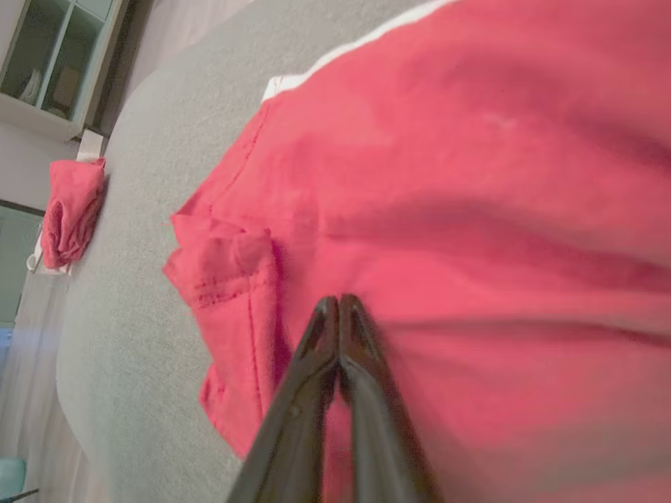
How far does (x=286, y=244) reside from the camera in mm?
117

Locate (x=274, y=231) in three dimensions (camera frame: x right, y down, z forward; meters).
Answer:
(-0.021, -0.007, 0.118)

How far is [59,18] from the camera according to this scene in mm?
1754

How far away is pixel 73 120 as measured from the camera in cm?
179.7

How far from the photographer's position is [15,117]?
167.5 centimetres

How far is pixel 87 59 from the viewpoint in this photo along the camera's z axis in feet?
6.260

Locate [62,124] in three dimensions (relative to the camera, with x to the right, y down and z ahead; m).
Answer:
(-1.334, -0.625, 1.690)

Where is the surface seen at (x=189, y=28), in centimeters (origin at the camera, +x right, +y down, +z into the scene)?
(-67.3, -103.0, 164.3)

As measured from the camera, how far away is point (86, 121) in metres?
1.801

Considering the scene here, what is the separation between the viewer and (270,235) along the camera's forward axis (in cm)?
11.8

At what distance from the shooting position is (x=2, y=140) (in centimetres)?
173.2

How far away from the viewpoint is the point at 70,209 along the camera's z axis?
39.0 cm
